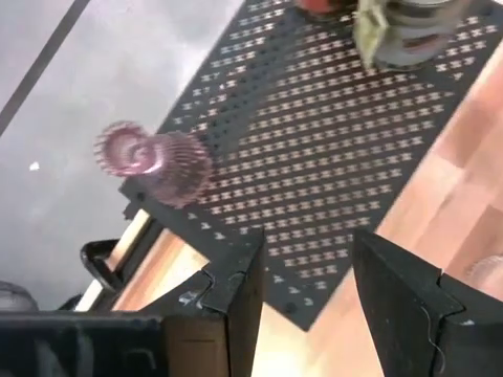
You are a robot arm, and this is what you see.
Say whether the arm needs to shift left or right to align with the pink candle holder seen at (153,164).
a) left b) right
a)
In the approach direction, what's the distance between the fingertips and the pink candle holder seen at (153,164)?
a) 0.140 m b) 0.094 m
a)
